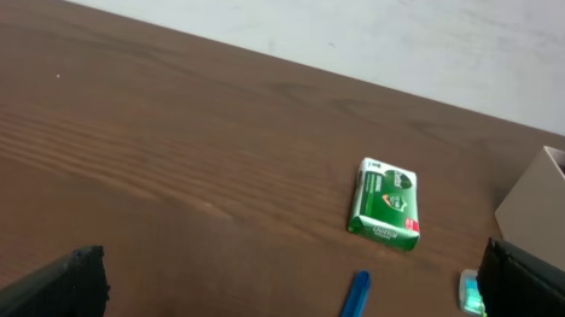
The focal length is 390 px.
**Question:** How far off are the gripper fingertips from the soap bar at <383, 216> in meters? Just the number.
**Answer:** 0.254

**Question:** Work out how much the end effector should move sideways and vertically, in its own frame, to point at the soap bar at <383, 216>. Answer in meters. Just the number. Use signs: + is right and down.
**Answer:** (0.083, 0.143)

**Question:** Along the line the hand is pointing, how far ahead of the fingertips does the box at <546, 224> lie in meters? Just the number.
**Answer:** 0.185

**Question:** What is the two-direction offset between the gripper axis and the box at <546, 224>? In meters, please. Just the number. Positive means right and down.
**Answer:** (0.218, 0.146)

